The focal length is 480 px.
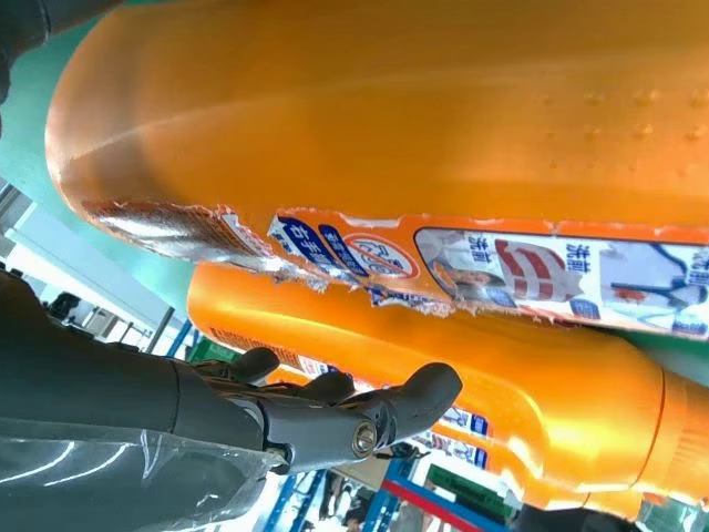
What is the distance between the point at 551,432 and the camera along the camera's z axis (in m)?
0.20

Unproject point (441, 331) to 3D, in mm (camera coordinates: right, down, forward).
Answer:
(39, 30, 218)

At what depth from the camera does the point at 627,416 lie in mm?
193

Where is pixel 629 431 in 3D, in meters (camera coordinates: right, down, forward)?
(0.108, 0.065, 0.193)

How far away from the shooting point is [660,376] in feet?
0.67

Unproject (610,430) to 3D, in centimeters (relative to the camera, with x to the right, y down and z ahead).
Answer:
(10.1, 6.5, 19.3)

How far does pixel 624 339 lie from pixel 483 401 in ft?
0.23

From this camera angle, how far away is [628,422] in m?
0.19

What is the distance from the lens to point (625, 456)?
0.20m

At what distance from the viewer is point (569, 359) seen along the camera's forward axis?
20.2cm

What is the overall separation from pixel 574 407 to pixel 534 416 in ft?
0.05

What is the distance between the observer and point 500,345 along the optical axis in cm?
20.9

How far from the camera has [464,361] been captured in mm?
209

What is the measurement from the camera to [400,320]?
22.4cm
